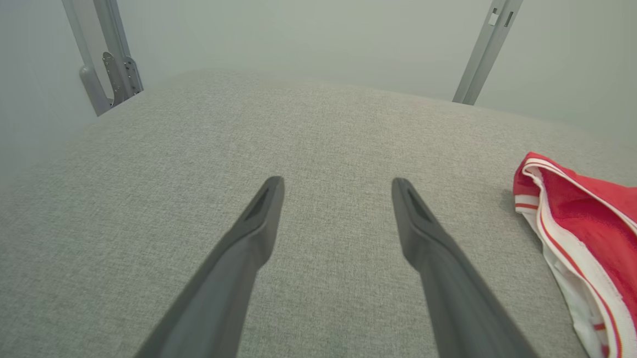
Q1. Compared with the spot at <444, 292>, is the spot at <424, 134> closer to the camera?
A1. no

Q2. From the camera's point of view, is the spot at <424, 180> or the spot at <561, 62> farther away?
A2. the spot at <561, 62>

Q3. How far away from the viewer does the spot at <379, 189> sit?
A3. 9.8 in

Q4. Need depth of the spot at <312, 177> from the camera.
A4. 10.0 in

